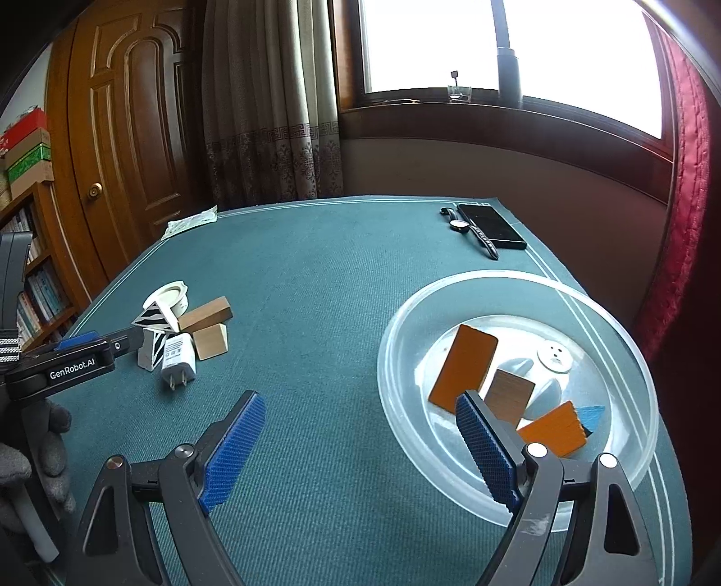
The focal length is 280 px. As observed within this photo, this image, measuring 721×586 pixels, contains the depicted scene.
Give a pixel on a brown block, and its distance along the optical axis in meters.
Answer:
(509,396), 0.156 meters

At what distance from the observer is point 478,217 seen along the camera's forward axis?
0.420 m

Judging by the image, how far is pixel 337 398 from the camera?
0.191 m

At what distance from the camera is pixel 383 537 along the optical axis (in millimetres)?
115

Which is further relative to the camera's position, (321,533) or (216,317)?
(216,317)

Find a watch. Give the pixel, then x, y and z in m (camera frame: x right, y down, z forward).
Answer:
(460, 224), at (0.154, -0.147, 0.401)

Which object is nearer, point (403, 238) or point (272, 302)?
point (272, 302)

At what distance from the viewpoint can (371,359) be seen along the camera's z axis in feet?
0.710

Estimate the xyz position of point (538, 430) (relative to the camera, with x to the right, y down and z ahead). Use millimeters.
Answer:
(101, 64, 126)

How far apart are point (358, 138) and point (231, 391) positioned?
88.6 cm

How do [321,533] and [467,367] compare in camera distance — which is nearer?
[321,533]

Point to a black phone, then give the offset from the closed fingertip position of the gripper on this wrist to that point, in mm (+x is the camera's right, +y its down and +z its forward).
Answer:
(494, 225), offset (210, -184, 263)

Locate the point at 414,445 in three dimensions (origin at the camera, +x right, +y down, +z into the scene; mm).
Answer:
(25, 62, 125)

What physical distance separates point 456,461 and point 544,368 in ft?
0.366

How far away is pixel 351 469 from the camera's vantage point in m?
0.149

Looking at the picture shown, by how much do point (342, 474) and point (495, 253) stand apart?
31.3cm

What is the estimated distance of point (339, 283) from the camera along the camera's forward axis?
30.1 cm

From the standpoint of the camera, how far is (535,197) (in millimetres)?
550

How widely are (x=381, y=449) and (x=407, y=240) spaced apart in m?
0.296

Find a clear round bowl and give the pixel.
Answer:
[631,360]

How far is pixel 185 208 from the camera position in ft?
3.357
